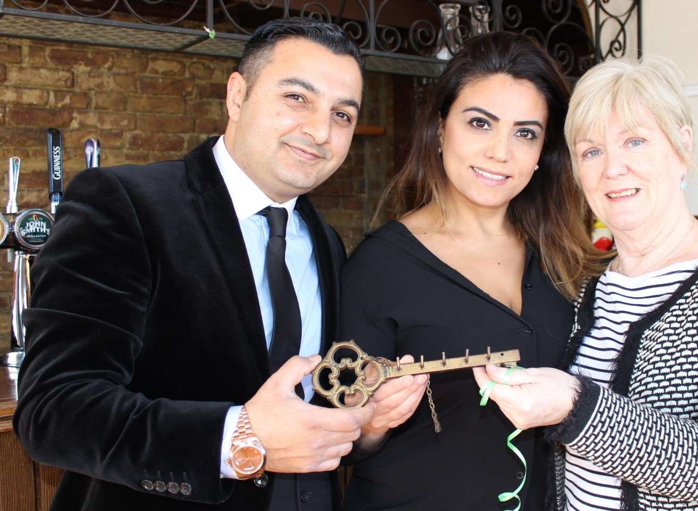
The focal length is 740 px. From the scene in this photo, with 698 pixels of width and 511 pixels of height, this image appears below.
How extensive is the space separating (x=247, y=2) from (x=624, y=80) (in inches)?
111

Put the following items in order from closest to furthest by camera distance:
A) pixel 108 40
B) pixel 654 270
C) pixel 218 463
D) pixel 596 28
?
pixel 218 463 → pixel 654 270 → pixel 108 40 → pixel 596 28

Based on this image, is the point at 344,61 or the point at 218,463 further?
the point at 344,61

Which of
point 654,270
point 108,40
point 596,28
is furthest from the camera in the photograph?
point 596,28

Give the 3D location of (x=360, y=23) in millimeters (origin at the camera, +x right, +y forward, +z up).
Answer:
(74, 4658, 1478)

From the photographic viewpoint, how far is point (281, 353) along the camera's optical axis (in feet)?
5.25

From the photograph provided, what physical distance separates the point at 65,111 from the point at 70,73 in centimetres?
23

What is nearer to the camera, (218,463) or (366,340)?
(218,463)

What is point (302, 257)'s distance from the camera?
1.84m

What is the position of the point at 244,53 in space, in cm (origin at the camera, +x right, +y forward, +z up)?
(-26, 181, 50)

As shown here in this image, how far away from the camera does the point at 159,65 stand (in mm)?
4620

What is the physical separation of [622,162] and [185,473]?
1100mm

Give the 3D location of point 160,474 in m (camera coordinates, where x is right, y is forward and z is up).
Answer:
(-0.33, 1.30, -0.38)

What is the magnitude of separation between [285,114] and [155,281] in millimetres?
501

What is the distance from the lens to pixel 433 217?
209cm

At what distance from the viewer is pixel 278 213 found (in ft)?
5.66

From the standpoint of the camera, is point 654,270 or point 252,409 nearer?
point 252,409

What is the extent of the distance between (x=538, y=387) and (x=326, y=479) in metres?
0.67

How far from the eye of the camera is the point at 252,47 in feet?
5.83

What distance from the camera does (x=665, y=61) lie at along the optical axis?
5.33 ft

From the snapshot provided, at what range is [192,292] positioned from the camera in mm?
1486

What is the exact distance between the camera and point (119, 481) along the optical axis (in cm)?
131

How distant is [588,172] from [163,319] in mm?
988
